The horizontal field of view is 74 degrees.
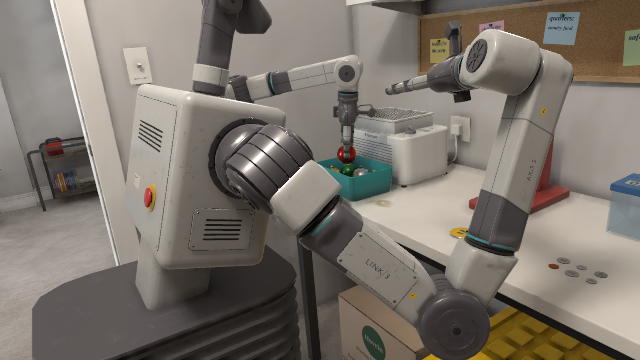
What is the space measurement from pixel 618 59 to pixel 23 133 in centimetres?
437.4

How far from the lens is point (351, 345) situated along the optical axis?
1.622m

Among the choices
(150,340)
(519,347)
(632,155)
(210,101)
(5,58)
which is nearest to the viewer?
(210,101)

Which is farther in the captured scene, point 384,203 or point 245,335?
point 384,203

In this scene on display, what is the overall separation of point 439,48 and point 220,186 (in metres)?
1.084

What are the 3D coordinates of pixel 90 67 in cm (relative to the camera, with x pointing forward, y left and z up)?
(133.3, 71.6, 35.1)

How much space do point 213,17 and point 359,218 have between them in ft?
1.467

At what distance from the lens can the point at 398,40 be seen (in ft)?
5.372

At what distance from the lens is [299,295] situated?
79.37 inches

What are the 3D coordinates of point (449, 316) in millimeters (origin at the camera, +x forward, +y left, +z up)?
(593, -180, -189)

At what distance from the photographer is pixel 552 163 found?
123.8 cm

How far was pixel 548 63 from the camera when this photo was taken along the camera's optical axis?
56.4cm

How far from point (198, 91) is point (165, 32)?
798mm

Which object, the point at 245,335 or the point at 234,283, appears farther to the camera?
the point at 234,283

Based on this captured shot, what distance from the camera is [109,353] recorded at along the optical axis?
663mm

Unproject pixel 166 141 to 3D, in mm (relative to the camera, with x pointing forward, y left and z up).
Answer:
(668, 240, 60)

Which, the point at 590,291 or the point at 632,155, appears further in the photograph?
the point at 632,155

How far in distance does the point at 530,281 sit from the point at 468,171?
68.6 centimetres

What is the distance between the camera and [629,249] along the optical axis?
2.900 feet

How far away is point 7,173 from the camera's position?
372.0 centimetres

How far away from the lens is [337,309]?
6.759 feet

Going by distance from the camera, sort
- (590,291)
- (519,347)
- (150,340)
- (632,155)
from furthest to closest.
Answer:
(519,347), (632,155), (590,291), (150,340)

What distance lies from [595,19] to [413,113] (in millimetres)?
553
